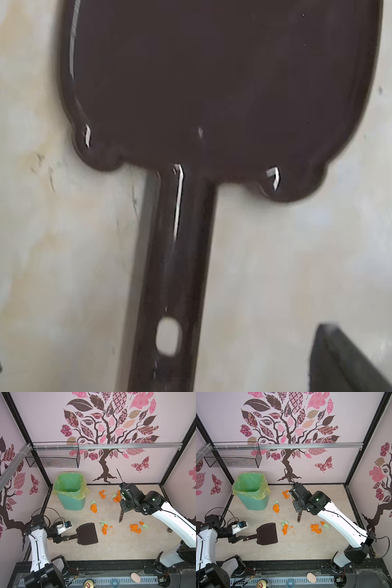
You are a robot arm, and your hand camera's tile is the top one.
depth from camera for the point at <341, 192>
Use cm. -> 23.8
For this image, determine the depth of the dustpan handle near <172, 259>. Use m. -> 0.236
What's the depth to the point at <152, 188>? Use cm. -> 24.5
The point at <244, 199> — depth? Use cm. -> 24.2
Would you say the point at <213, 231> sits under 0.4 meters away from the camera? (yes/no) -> Yes.
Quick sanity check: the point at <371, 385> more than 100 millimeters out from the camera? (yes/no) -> No.
